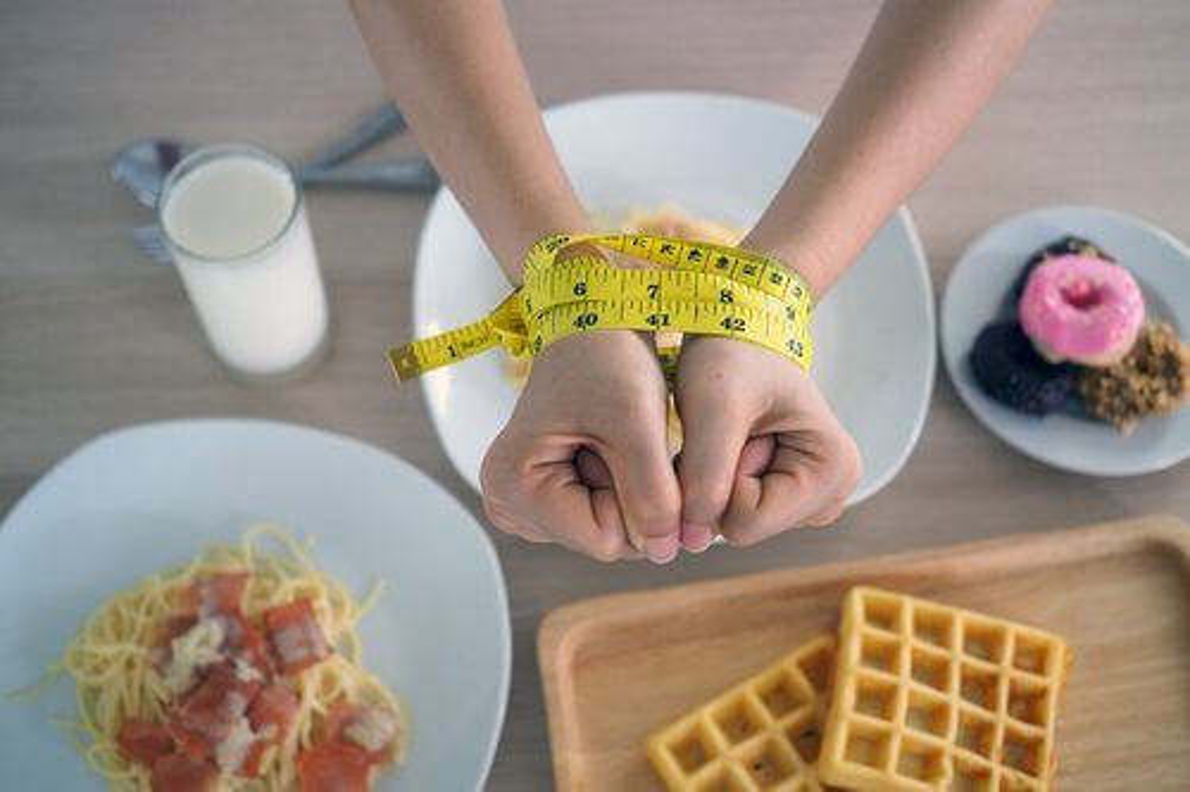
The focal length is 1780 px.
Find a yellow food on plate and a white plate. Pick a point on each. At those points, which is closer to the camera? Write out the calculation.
Yellow food on plate: pixel (941, 700), depth ≈ 75.8 cm
White plate: pixel (715, 189), depth ≈ 90.1 cm
Comparison: 75.8 < 90.1
Closer: yellow food on plate
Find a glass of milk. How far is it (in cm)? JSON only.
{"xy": [246, 260], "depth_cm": 78.3}
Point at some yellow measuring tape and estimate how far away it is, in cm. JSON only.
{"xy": [631, 300], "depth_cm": 66.8}
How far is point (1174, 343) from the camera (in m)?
0.834
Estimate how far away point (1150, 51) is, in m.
0.951
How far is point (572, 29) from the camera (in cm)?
95.9
